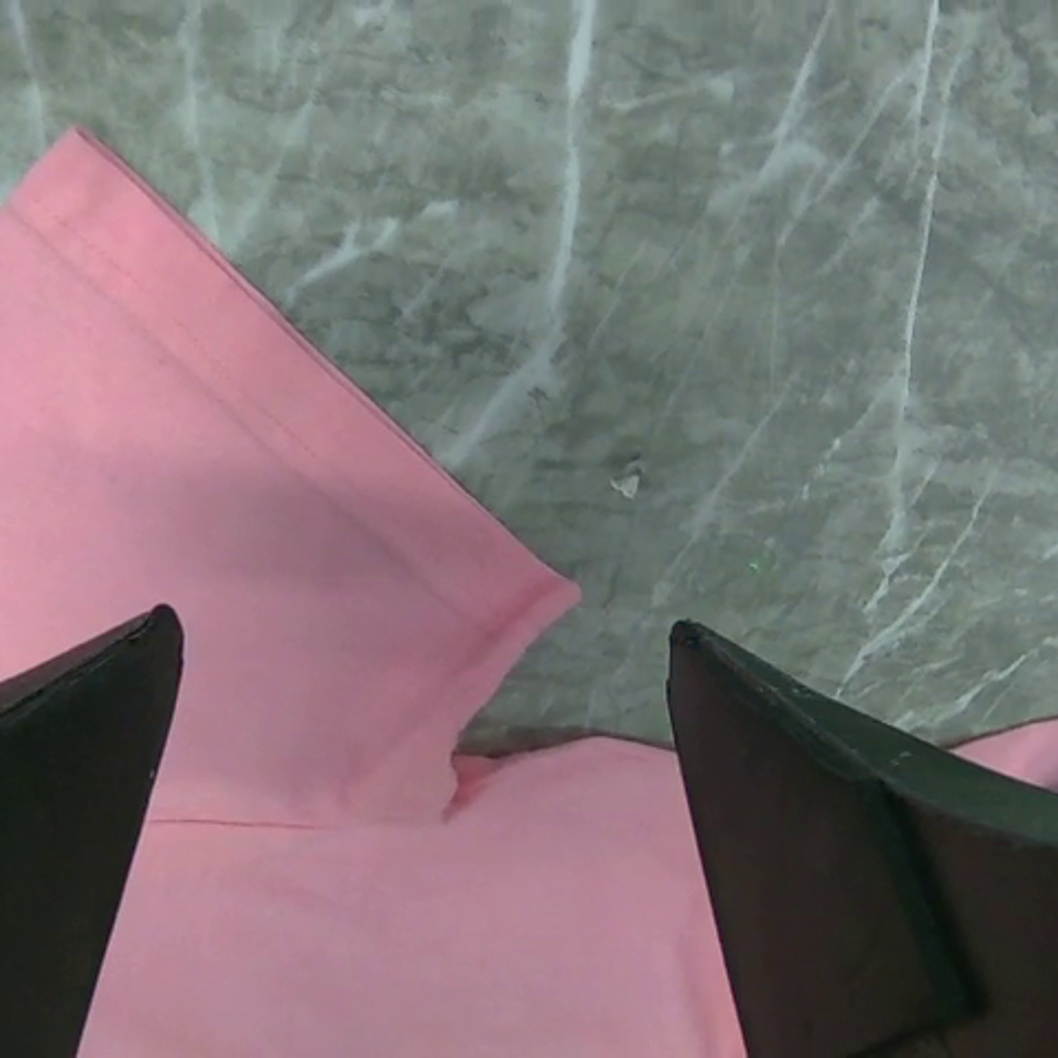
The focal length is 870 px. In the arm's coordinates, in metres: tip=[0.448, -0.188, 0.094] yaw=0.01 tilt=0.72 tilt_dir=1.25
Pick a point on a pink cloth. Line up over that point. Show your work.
Pink cloth: pixel (93, 435)
Where the gripper would land: (349, 542)
Error right in the picture ≈ -0.061 m
Error up in the picture ≈ 0.029 m
Picture right, in the arm's axes = (cos(yaw), sin(yaw)) = (cos(0.01), sin(0.01)) = (1.000, 0.010)
Picture up, in the arm's axes = (-sin(yaw), cos(yaw)) = (-0.010, 1.000)
Move = error right × picture right + error up × picture up = -0.061 × (1.000, 0.010) + 0.029 × (-0.010, 1.000) = (-0.061, 0.028) m
Target = tip + move = (0.448, -0.188) + (-0.061, 0.028) = (0.387, -0.160) m
Length of the move = √((-0.061)² + 0.028²) = 0.067 m
Lined up to begin with (within 0.02 m)? 0.067 ≥ 0.02, so no
